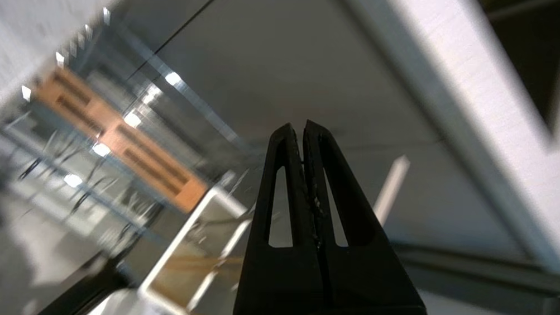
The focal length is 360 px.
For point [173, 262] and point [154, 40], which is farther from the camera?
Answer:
point [154, 40]
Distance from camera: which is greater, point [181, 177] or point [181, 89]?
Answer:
point [181, 89]
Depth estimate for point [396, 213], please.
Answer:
approximately 73.9 cm
